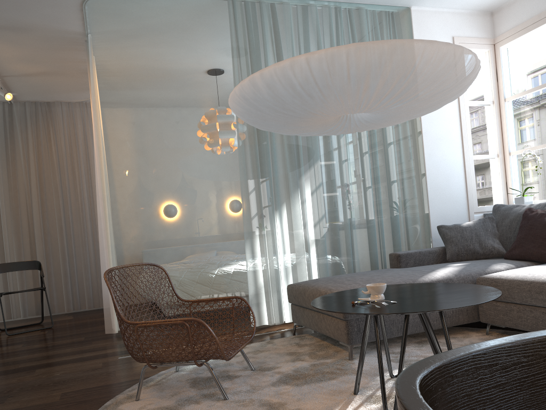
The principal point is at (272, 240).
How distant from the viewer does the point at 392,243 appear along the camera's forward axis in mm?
4287

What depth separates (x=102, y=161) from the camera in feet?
11.5

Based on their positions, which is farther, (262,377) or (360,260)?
(360,260)

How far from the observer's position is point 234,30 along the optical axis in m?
3.84

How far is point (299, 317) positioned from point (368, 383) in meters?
1.20

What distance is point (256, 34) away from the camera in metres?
3.90

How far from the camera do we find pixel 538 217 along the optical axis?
3.53 meters

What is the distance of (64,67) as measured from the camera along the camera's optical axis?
503 centimetres

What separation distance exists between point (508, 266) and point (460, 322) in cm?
59

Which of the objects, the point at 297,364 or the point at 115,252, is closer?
the point at 297,364

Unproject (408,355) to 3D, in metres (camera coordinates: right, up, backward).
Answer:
(0.81, -0.69, -2.82)

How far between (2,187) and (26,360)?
300cm

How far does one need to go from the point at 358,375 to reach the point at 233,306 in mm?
996

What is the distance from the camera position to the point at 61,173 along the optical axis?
20.2 ft

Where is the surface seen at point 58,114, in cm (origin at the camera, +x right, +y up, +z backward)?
(-277, 163, -610)

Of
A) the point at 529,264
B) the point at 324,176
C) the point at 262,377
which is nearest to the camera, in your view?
the point at 262,377

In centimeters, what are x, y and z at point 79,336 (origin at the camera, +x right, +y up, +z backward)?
(-189, -93, -461)

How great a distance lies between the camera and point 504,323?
115 inches

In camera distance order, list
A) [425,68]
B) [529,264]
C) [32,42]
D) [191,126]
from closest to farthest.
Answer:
[425,68] < [529,264] < [191,126] < [32,42]

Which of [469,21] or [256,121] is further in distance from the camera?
[469,21]

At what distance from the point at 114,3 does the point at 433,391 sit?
387 centimetres

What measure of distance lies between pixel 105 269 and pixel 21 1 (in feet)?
7.35

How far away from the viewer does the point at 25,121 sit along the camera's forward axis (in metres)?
6.00
